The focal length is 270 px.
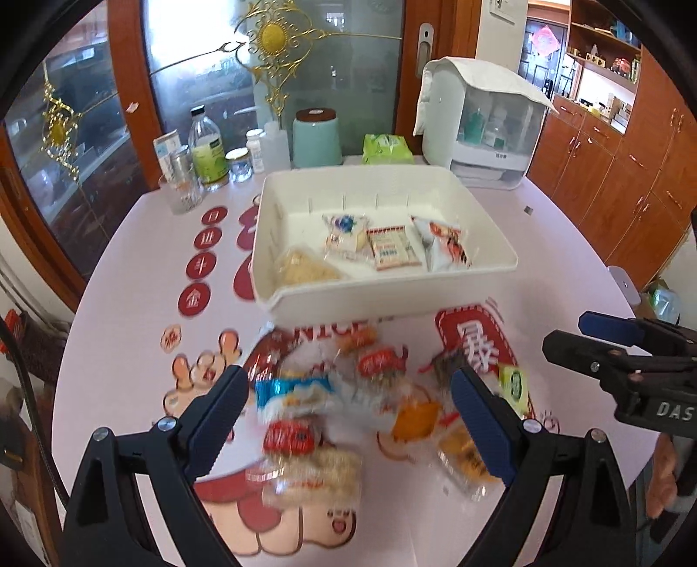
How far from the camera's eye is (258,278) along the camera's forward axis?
0.277m

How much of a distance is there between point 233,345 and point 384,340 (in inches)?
7.25

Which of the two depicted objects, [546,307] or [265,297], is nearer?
[265,297]

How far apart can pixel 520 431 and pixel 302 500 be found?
0.202 m

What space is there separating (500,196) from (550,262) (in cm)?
21.4

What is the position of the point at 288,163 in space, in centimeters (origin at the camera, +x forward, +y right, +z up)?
(53.3, -12.9, 29.3)

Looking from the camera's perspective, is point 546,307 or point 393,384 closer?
point 393,384

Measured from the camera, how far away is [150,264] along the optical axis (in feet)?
1.267

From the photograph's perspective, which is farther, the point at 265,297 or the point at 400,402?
the point at 265,297

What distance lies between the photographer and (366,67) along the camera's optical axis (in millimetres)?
457

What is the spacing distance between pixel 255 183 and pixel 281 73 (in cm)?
27.5

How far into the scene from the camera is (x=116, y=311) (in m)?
0.324

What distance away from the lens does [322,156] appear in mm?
517

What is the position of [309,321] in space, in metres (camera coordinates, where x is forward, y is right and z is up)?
(0.304, -0.043, -0.030)

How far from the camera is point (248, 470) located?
0.218 meters

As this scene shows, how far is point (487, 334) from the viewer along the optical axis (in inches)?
12.47

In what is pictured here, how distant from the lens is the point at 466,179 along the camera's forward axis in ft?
1.736

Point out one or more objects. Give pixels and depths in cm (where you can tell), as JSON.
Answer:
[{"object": "round table", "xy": [130, 279], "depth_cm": 36.5}, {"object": "wood-framed frosted-glass sliding door", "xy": [279, 65]}]
